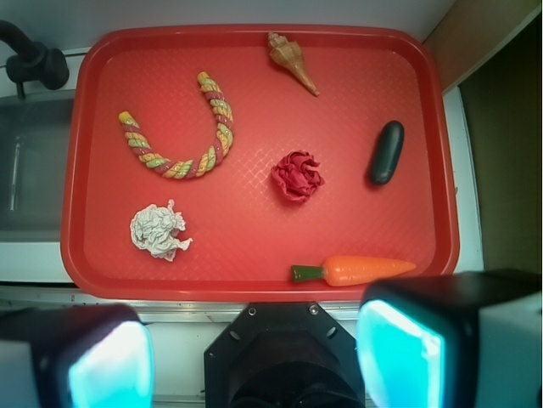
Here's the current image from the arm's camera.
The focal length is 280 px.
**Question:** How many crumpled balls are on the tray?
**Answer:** There are two crumpled balls on the tray.

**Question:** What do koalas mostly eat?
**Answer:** Koalas mostly eat eucalyptus leaves.

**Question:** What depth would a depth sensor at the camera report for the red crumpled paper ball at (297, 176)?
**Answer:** 25.7 cm.

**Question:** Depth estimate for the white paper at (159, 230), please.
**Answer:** 24.8 cm.

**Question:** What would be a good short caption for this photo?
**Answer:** Assorted small objects on a red tray

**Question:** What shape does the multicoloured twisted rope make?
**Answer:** The rope is bent into a U shape.

